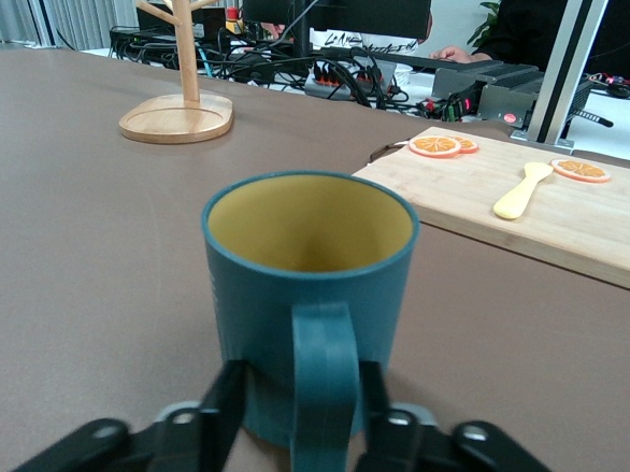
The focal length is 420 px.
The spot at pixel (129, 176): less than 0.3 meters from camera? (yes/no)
no
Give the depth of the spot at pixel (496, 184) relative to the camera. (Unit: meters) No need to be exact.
0.40 meters
